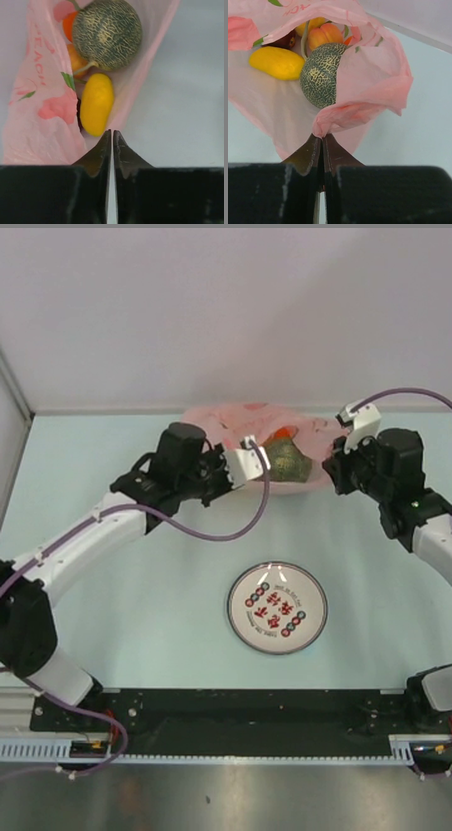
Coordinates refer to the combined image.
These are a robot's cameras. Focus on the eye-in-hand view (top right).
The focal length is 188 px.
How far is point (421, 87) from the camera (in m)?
0.40
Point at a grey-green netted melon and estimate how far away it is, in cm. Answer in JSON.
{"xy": [322, 81], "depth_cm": 28.5}
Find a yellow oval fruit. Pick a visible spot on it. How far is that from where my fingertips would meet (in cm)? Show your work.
Where the fingertips would meet: at (322, 131), depth ≈ 14.9 cm
Yellow oval fruit: at (277, 62), depth ≈ 36.0 cm
Forward = object depth - fingertip depth = 36.0 - 14.9 = 21.1 cm
Right of the fingertips ≈ -8.7 cm
Down from the fingertips ≈ -10.8 cm
Straight-line distance = √(forward² + right² + down²) = √(21.1² + (-8.7)² + (-10.8)²) = 25.2 cm
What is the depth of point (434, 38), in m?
0.45
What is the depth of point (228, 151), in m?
0.36
